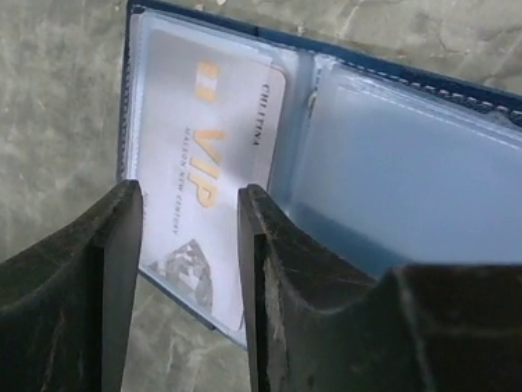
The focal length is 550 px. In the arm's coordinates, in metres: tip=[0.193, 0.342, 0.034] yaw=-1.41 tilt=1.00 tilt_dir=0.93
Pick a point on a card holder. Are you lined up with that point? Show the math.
Card holder: at (399, 163)
Going straight down, the gripper lands at: (238, 178)
Error right in the picture ≈ 0.048 m
Error up in the picture ≈ 0.015 m
Picture right, in the arm's axes = (cos(yaw), sin(yaw)) = (cos(-1.41), sin(-1.41)) = (0.160, -0.987)
Picture up, in the arm's axes = (-sin(yaw), cos(yaw)) = (0.987, 0.160)
Move = error right · picture right + error up · picture up = 0.048 · (0.160, -0.987) + 0.015 · (0.987, 0.160) = (0.022, -0.045) m
Goal = tip + move = (0.193, 0.342) + (0.022, -0.045) = (0.215, 0.297) m
Length of the move = √(0.022² + (-0.045)²) = 0.050 m
Lined up (within 0.02 m)? 0.050 ≥ 0.02, so no
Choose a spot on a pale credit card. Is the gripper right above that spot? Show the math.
Pale credit card: at (214, 103)
Going straight down, the gripper lands at: (238, 178)
Error right in the picture ≈ -0.010 m
Error up in the picture ≈ 0.021 m
Picture right, in the arm's axes = (cos(yaw), sin(yaw)) = (cos(-1.41), sin(-1.41)) = (0.160, -0.987)
Picture up, in the arm's axes = (-sin(yaw), cos(yaw)) = (0.987, 0.160)
Move = error right · picture right + error up · picture up = -0.010 · (0.160, -0.987) + 0.021 · (0.987, 0.160) = (0.019, 0.013) m
Goal = tip + move = (0.193, 0.342) + (0.019, 0.013) = (0.212, 0.355) m
Length of the move = √(0.019² + 0.013²) = 0.023 m
Lined up (within 0.02 m)? 0.023 ≥ 0.02, so no
